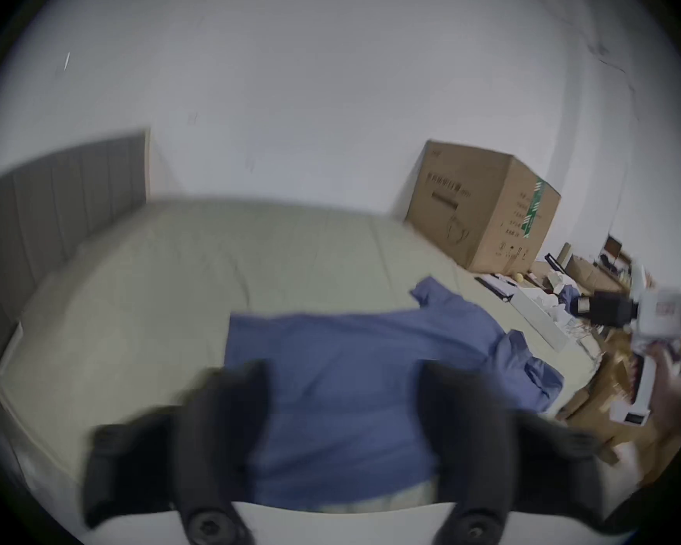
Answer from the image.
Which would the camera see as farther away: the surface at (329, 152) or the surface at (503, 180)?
The surface at (329, 152).
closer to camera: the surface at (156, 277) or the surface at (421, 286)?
The surface at (156, 277).
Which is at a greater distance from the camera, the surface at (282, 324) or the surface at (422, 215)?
The surface at (422, 215).
